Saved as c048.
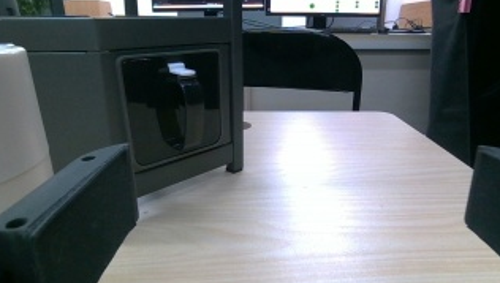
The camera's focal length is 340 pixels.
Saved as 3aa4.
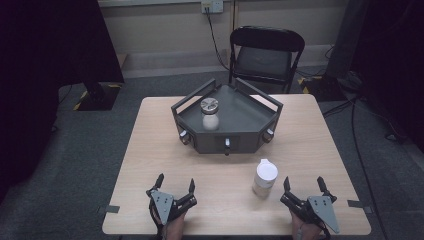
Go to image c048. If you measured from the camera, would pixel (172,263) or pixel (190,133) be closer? pixel (172,263)
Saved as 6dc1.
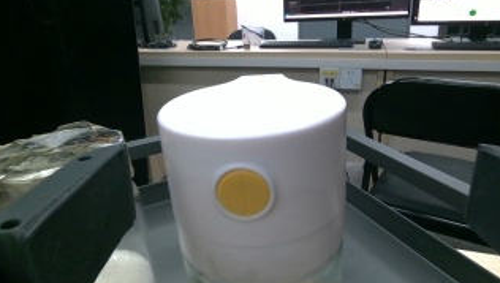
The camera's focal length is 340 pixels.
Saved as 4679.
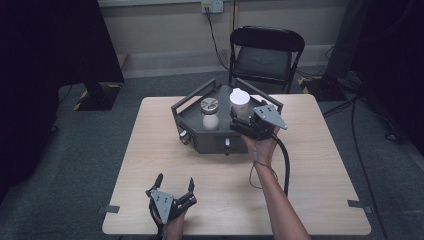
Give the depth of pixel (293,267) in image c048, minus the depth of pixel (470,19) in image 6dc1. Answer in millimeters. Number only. -1249
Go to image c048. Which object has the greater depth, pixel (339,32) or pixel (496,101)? pixel (339,32)
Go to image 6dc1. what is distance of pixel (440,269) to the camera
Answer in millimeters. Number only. 245
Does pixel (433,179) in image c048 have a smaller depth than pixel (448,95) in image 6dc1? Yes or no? yes
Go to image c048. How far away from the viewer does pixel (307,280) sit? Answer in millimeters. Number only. 146
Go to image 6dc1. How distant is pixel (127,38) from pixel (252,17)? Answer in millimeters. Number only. 3001
